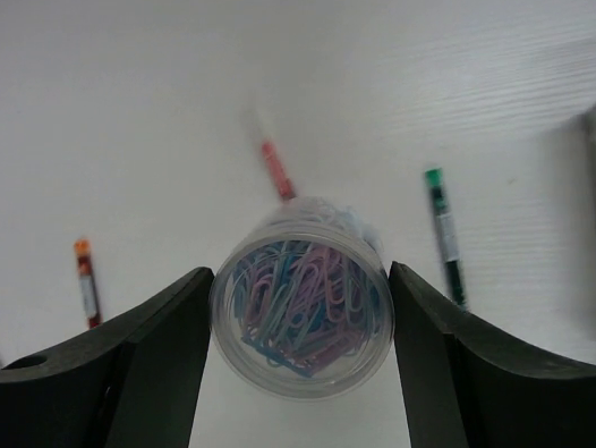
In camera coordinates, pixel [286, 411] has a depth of 13 in.
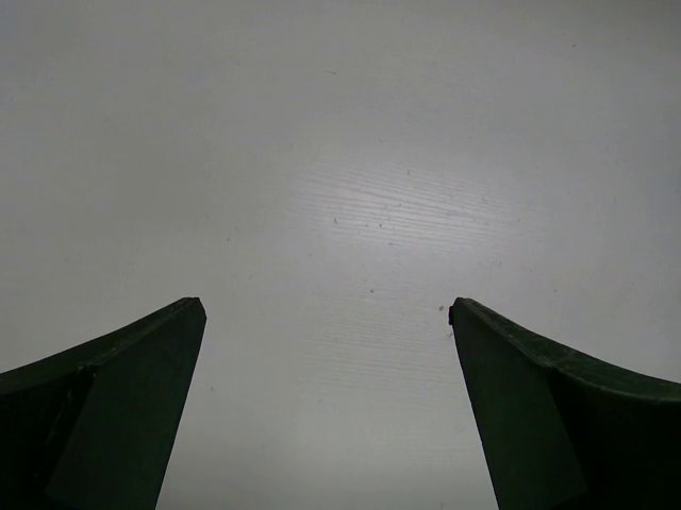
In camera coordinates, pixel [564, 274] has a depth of 17 in.
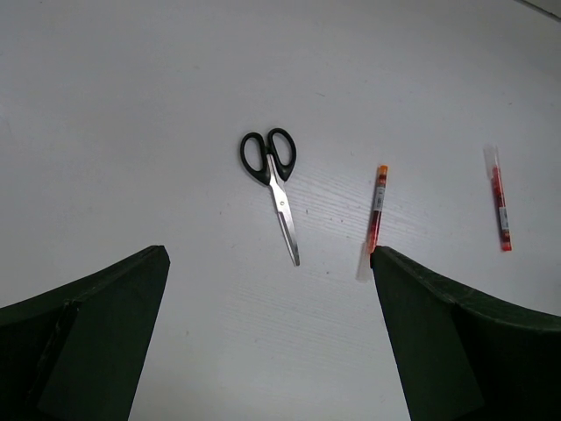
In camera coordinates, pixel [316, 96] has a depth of 16 in.
